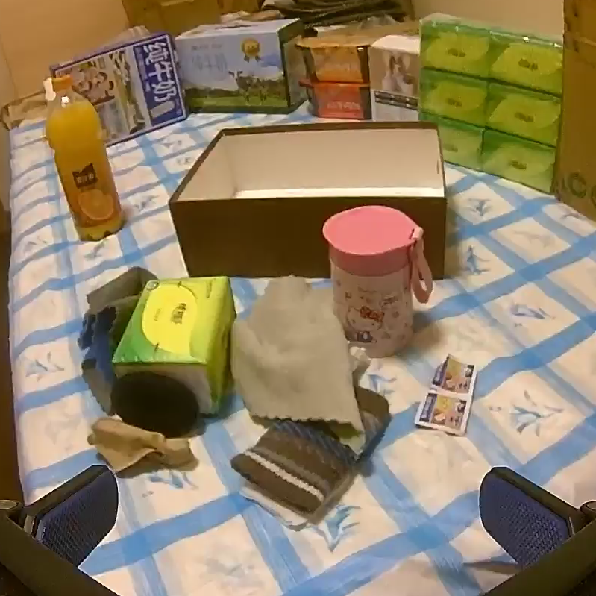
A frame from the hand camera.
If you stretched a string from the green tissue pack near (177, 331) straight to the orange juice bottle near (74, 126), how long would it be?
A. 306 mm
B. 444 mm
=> B. 444 mm
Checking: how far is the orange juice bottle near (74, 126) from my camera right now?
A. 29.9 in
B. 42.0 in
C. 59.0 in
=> A. 29.9 in
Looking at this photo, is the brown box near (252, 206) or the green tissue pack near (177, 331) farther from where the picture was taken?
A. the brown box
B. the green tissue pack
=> A. the brown box
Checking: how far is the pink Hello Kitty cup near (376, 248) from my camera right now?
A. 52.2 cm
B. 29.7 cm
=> A. 52.2 cm
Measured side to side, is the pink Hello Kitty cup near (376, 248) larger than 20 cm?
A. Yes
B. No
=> B. No
